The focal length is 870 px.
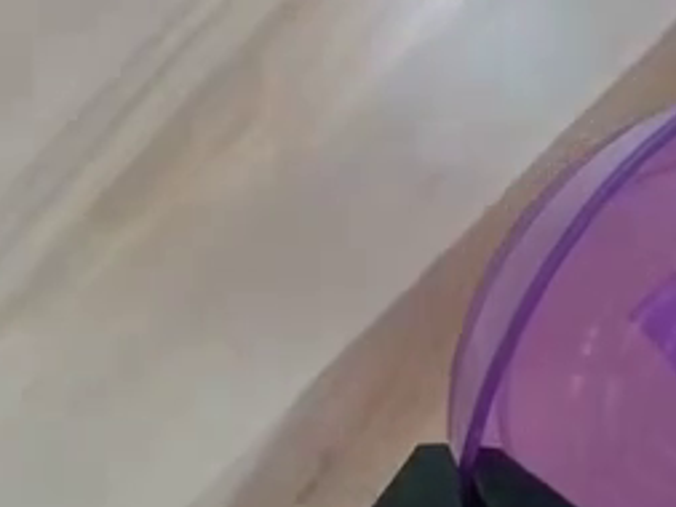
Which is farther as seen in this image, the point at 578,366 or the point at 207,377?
the point at 207,377

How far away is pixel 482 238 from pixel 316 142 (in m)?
0.05

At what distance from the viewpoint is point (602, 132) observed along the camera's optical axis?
234mm

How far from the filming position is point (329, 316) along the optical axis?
0.742 ft

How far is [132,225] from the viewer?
0.21m

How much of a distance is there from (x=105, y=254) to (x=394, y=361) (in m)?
0.08

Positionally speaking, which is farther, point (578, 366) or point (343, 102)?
point (343, 102)

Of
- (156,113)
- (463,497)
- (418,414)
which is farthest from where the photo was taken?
(418,414)

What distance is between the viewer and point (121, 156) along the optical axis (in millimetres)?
213

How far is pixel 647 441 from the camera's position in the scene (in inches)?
5.55

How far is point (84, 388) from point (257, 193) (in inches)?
2.57

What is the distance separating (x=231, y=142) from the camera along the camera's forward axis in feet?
0.71

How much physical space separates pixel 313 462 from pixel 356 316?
0.137ft

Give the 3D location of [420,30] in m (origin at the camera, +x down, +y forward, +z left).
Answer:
(-0.055, 0.222, -0.021)

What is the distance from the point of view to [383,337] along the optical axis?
0.753 ft

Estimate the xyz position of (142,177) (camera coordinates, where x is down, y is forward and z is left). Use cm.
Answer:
(-1.8, 21.4, 4.7)

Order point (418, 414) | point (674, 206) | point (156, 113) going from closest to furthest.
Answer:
point (674, 206) < point (156, 113) < point (418, 414)

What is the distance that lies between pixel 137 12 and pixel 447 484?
15.6 cm

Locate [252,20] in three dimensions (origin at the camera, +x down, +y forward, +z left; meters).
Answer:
(-0.055, 0.215, 0.020)

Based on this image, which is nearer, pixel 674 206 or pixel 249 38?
pixel 674 206

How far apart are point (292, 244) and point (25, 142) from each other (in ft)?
0.22

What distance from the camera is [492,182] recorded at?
0.755 ft

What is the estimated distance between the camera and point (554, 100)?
0.23m
